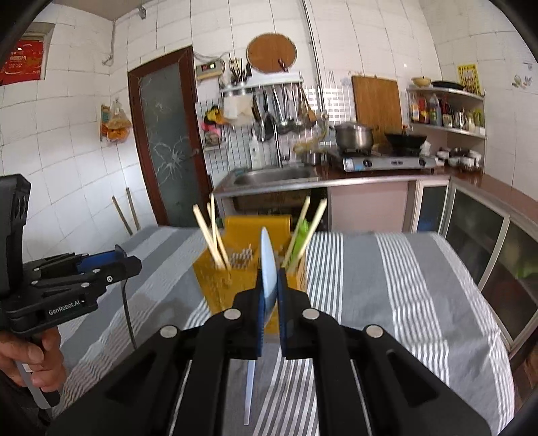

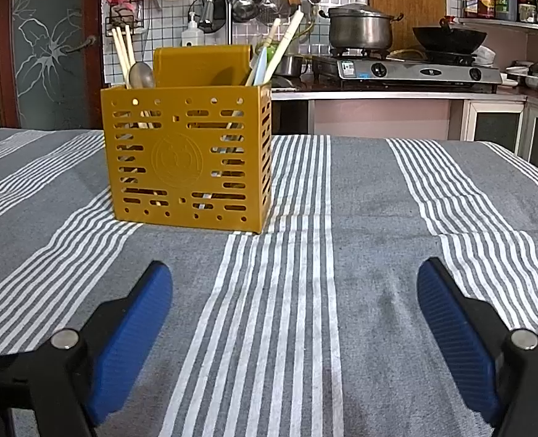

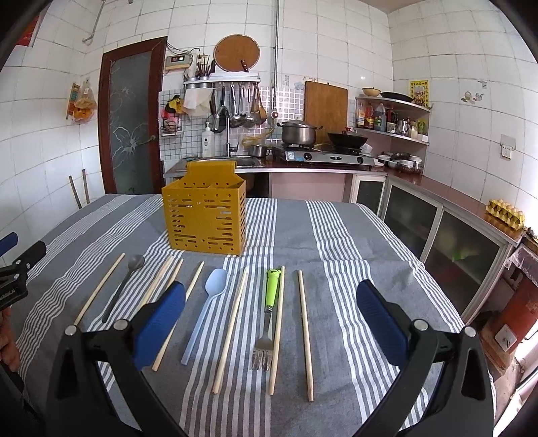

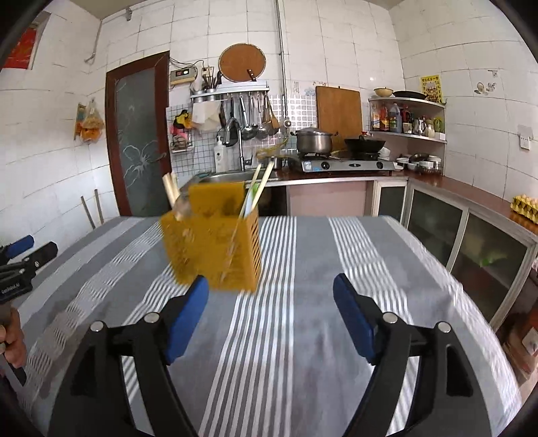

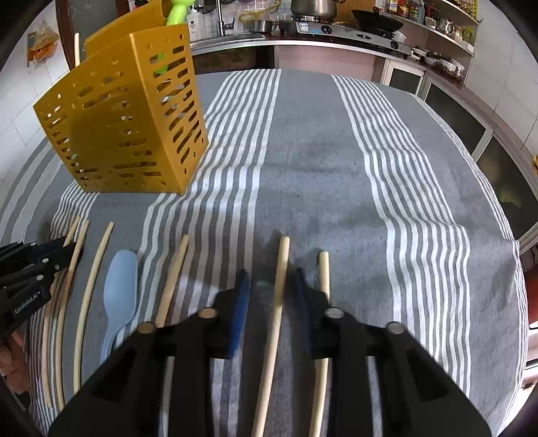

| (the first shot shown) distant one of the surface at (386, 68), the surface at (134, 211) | the surface at (134, 211) |
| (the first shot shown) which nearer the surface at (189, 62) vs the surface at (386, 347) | the surface at (386, 347) |
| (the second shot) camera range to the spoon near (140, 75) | 36.2 centimeters |
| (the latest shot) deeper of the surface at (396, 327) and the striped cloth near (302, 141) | the striped cloth near (302, 141) |
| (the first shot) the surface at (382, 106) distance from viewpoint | 128.5 centimeters |
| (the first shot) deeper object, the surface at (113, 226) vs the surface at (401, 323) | the surface at (113, 226) |
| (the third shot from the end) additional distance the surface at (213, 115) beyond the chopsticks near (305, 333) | 119.0 centimeters |
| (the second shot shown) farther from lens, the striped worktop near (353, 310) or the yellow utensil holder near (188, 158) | the yellow utensil holder |
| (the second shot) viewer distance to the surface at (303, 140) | 58.1 centimeters |
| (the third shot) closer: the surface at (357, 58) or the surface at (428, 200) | the surface at (428, 200) |
